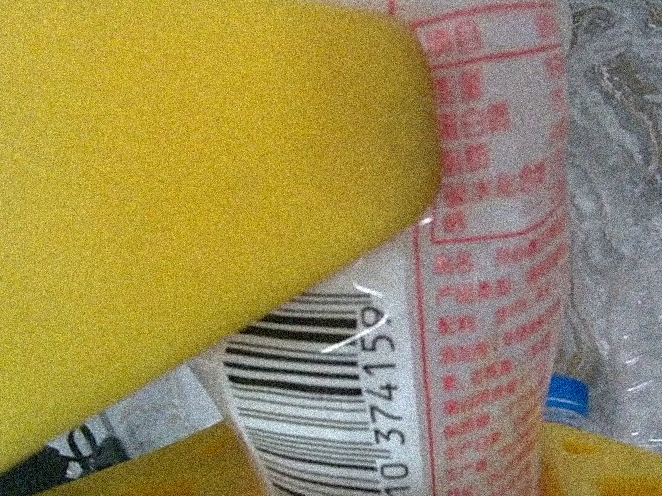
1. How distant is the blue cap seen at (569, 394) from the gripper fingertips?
Approx. 21.5 centimetres.
